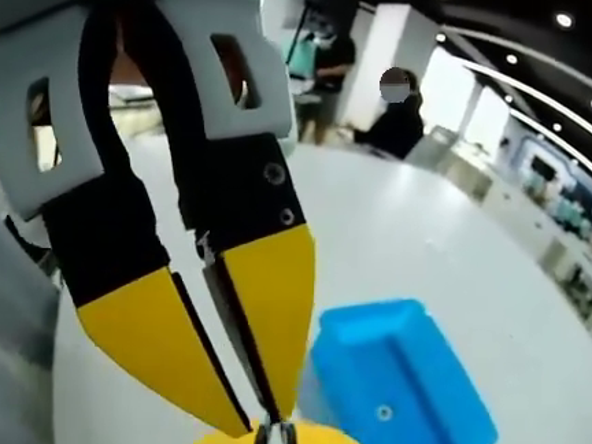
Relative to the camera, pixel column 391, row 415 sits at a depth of 21 centimeters.
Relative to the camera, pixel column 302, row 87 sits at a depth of 208 centimeters.
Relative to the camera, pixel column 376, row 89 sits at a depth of 316 centimeters.
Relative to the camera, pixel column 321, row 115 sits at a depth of 236 centimeters.
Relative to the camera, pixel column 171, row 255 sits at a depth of 31 centimeters.
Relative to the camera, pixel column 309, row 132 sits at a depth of 246 centimeters.
